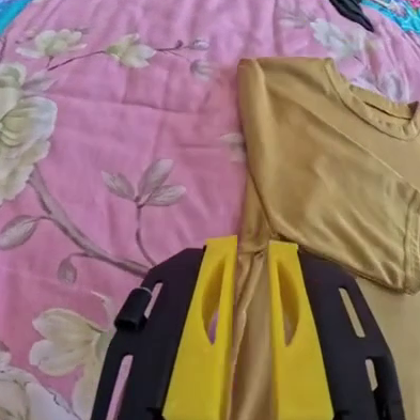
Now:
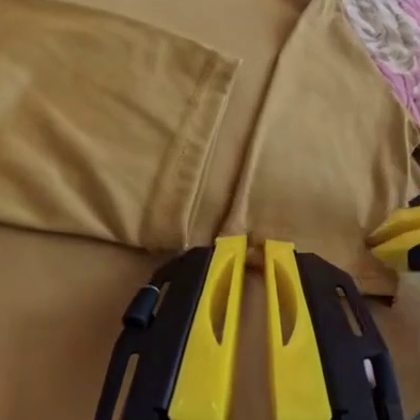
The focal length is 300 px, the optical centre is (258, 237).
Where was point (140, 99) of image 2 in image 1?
[387, 214]
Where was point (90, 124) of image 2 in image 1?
[367, 220]
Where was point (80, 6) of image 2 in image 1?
[351, 140]
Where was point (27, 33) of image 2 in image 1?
[325, 146]
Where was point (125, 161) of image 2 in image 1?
[383, 247]
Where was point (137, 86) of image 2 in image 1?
[385, 205]
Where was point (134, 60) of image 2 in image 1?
[382, 189]
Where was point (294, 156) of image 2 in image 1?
out of view
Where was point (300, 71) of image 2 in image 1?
out of view
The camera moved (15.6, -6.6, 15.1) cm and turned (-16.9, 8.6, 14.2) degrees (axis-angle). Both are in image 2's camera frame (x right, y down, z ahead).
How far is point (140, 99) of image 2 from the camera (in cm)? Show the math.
In image 1: (387, 214)
Lens distortion: too large to triangulate
Depth by eye ≈ 17.4 cm
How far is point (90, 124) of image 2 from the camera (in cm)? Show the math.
In image 1: (367, 220)
Lens distortion: too large to triangulate
Depth by eye ≈ 15.8 cm
